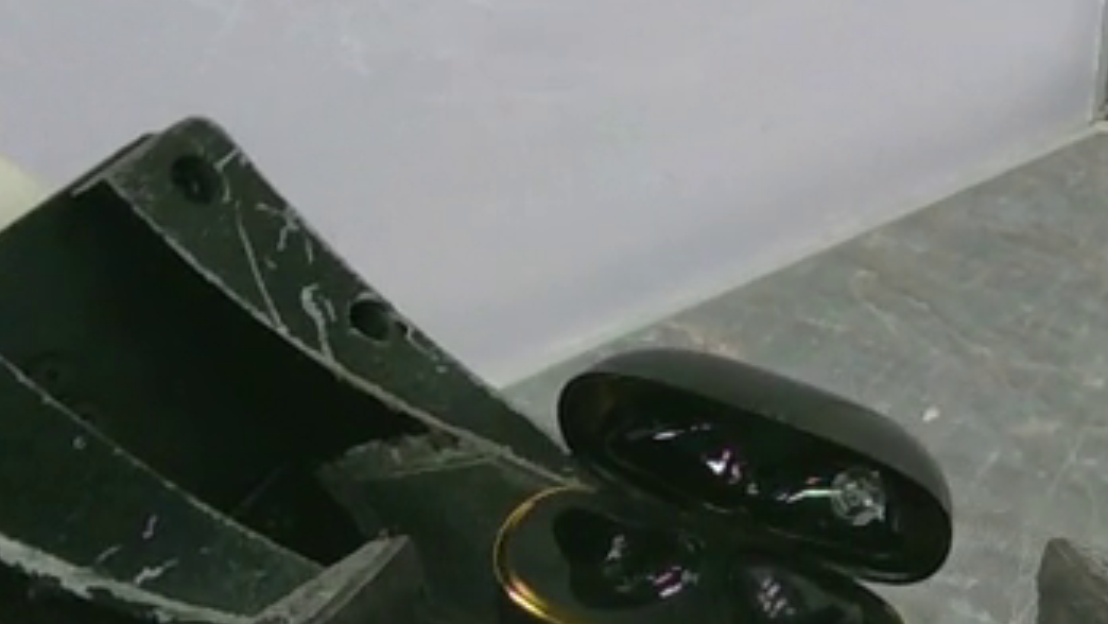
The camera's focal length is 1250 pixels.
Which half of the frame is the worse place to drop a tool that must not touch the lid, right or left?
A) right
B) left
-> A)
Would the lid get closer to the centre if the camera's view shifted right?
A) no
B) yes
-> B)
